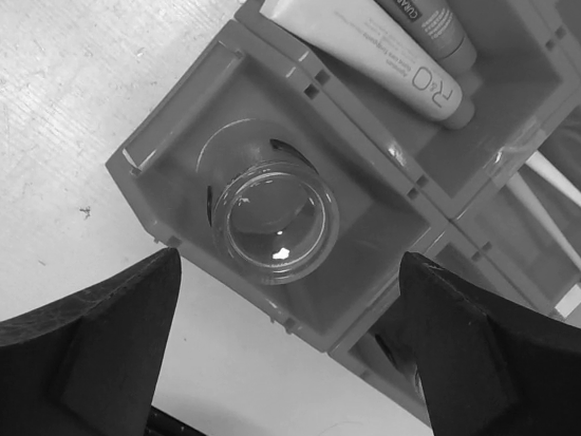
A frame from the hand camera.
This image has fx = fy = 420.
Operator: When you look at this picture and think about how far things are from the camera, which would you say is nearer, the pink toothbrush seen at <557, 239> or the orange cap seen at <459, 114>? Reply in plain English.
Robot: Measured from the camera, the closer of the pink toothbrush seen at <557, 239> and the orange cap seen at <459, 114> is the orange cap.
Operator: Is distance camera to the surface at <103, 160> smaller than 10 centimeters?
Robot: no
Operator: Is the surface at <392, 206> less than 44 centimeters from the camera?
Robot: yes
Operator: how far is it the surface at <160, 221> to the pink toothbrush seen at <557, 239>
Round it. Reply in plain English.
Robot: The vector from the surface at <160, 221> to the pink toothbrush seen at <557, 239> has a length of 31 centimeters.
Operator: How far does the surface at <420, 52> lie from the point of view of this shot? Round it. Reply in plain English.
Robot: Measured from the camera, the surface at <420, 52> is 26 centimeters away.
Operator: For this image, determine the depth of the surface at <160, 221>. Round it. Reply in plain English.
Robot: The estimated depth of the surface at <160, 221> from the camera is 23 centimeters.
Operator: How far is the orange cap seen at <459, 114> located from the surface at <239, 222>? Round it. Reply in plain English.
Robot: The segment joining the orange cap seen at <459, 114> and the surface at <239, 222> has a length of 18 centimeters.
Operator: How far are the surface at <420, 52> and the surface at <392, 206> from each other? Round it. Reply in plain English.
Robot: Measured point to point, the surface at <420, 52> and the surface at <392, 206> are 11 centimeters apart.
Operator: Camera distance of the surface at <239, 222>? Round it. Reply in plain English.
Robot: In camera coordinates, the surface at <239, 222> has a depth of 22 centimeters.
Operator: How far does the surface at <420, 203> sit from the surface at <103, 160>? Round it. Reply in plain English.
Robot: The surface at <103, 160> and the surface at <420, 203> are 21 centimeters apart.
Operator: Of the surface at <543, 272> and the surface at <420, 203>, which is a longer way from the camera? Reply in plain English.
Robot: Between the surface at <543, 272> and the surface at <420, 203>, the greater distance from the camera belongs to the surface at <543, 272>.
